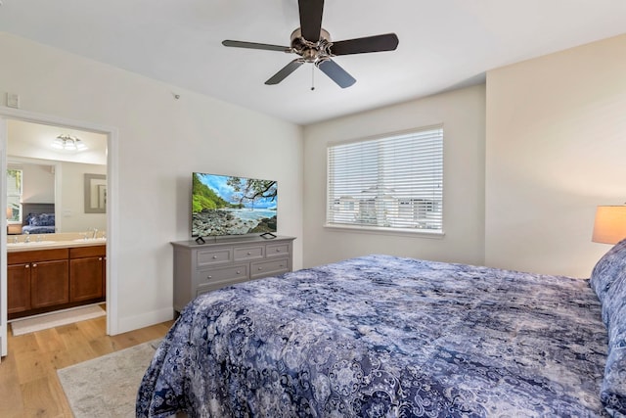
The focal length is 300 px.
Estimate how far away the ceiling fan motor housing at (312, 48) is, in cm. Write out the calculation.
Edges: (290, 44), (331, 44)
Physical span ≈ 28.6 cm
Apparent span = 331 − 290 = 41 px
Depth = focal length × physical span ÷ apparent span = 300 × 28.6 ÷ 41 = 209.3 cm
